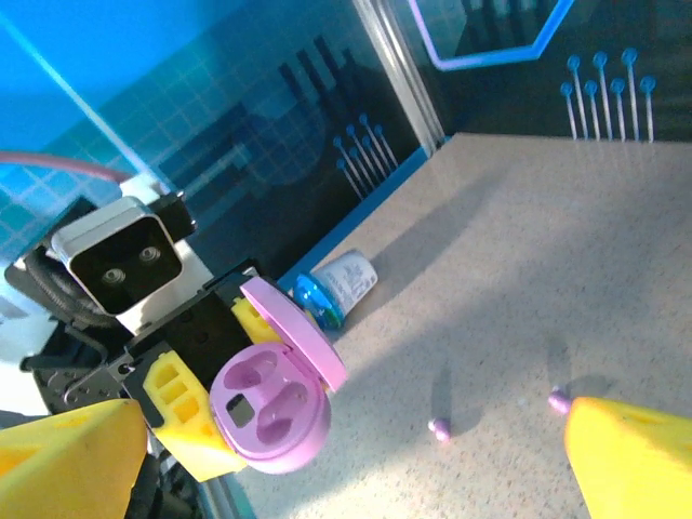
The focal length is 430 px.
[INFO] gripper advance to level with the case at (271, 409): 0.051 m
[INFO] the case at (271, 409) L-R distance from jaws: left: 0.030 m
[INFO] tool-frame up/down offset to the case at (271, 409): down: 0.048 m
